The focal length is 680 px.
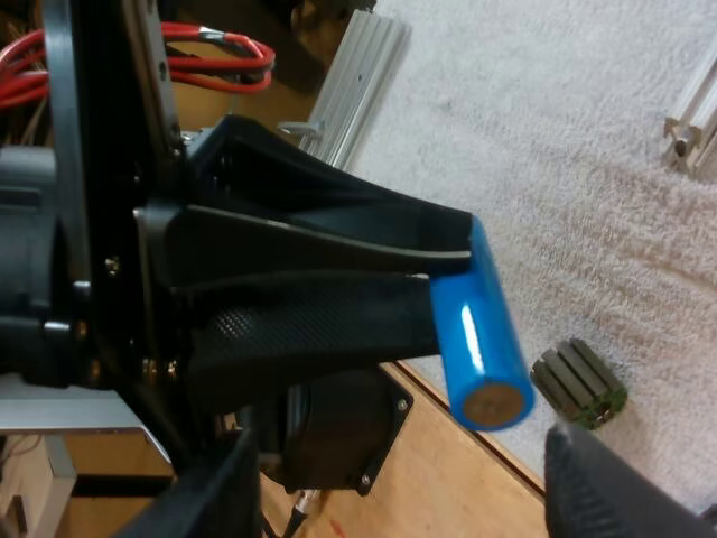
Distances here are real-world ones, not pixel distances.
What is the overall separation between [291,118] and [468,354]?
2076mm

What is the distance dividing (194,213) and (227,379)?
47mm

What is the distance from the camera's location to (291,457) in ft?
1.608

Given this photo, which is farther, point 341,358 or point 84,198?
point 341,358

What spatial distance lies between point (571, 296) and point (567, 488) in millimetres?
371

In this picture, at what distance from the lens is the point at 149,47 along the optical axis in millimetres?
156

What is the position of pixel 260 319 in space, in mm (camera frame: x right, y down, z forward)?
(-27, 10, 174)

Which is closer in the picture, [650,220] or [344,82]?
[650,220]

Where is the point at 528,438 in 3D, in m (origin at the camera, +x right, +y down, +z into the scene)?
(0.105, 0.103, 0.446)

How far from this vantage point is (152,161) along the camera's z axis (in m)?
0.163

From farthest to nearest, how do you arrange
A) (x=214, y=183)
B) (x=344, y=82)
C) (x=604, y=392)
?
(x=344, y=82) → (x=604, y=392) → (x=214, y=183)

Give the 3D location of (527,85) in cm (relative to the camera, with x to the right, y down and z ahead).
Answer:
(12.0, -14.6, 51.3)

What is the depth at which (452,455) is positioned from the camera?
491mm

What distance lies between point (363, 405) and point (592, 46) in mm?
306

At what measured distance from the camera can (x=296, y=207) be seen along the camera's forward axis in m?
0.187

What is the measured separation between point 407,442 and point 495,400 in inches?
15.55

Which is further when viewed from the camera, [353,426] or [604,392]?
[353,426]

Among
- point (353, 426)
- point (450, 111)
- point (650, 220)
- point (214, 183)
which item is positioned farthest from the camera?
point (450, 111)

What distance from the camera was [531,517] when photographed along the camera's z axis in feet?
1.419

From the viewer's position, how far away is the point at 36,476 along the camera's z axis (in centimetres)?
110.9

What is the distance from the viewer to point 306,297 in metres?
0.177

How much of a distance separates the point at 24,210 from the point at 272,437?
0.340 meters

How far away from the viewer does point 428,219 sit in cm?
17.6
